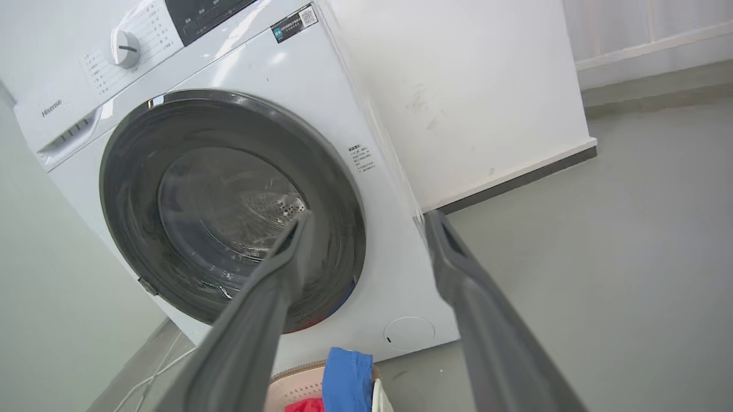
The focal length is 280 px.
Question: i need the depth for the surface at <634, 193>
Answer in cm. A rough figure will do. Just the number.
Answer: 79

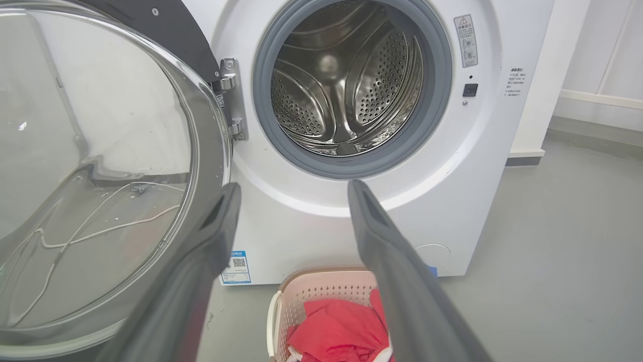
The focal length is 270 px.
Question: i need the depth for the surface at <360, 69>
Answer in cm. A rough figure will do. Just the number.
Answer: 82

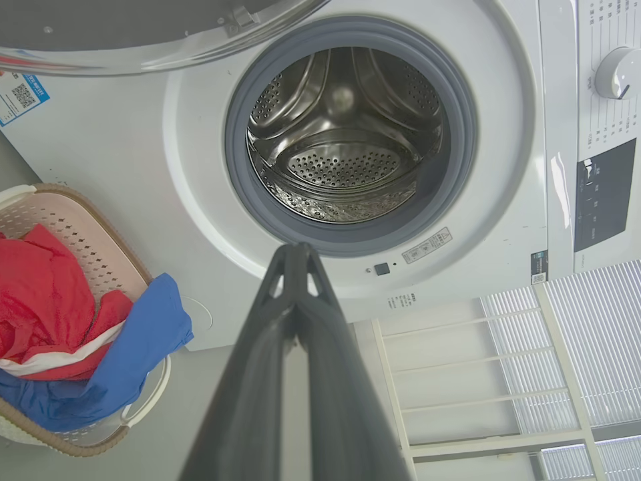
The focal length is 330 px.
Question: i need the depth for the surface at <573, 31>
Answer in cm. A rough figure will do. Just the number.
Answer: 35

